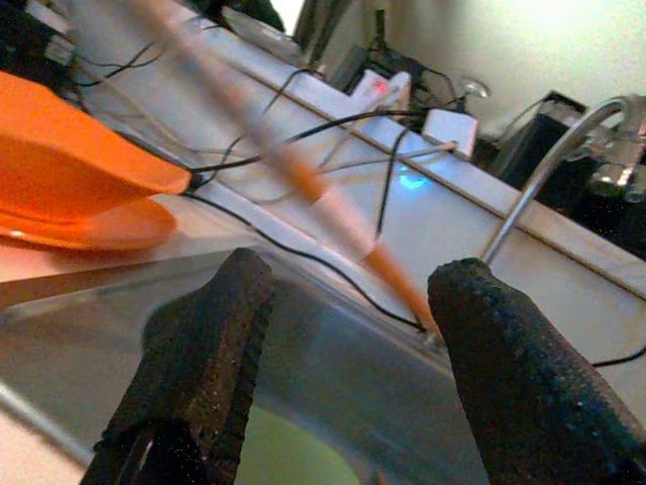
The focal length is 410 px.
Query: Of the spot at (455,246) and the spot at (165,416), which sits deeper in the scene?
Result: spot at (455,246)
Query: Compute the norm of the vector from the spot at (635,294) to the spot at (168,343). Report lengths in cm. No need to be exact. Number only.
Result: 63
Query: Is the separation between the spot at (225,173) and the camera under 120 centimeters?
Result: yes
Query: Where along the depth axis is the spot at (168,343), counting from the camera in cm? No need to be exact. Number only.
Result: 7
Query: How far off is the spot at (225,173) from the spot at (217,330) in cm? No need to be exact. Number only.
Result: 56
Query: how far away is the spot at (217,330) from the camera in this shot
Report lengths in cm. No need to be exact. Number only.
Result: 7
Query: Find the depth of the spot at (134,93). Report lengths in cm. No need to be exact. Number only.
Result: 63
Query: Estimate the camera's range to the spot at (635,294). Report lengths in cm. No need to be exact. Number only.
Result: 52
